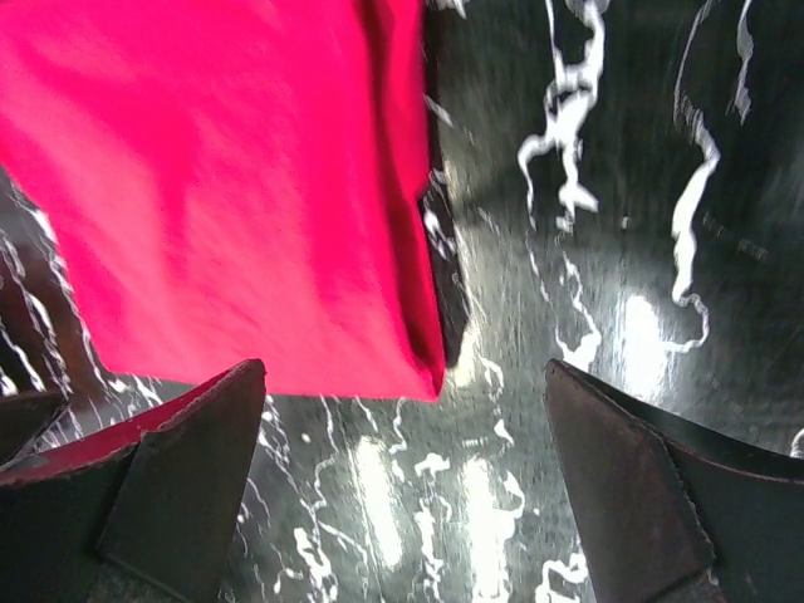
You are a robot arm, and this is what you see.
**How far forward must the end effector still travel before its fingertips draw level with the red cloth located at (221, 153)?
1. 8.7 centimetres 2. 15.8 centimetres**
1. 8.7 centimetres

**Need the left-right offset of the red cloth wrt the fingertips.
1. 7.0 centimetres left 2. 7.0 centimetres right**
1. 7.0 centimetres left

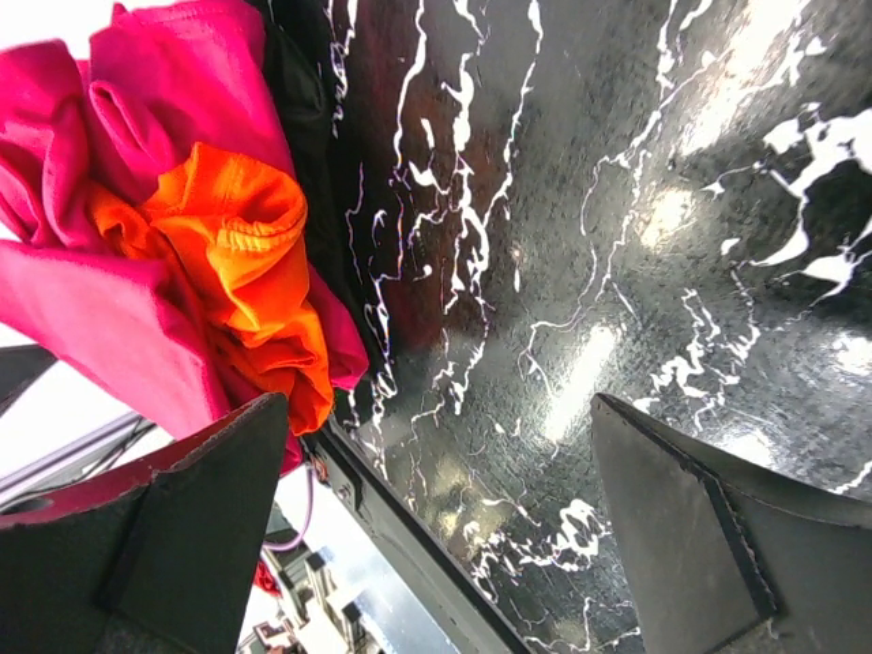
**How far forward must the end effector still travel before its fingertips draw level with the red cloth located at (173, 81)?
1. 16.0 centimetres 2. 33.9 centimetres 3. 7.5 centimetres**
1. 16.0 centimetres

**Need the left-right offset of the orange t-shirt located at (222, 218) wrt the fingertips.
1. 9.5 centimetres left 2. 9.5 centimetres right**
1. 9.5 centimetres left

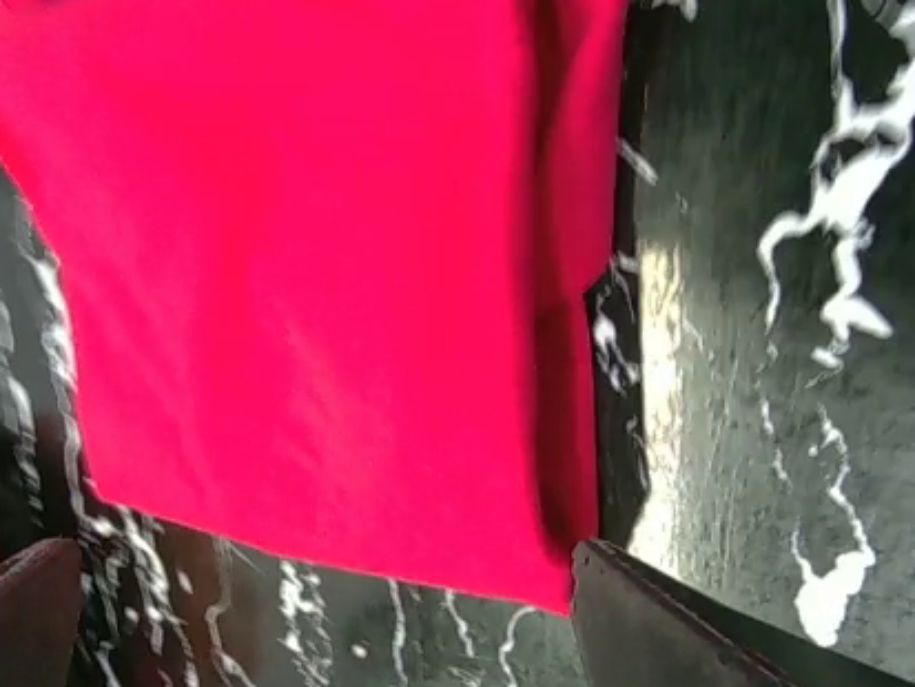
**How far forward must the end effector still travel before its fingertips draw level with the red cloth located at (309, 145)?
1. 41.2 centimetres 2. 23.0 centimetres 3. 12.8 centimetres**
3. 12.8 centimetres

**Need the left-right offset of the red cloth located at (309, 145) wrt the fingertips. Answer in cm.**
0.3 centimetres left

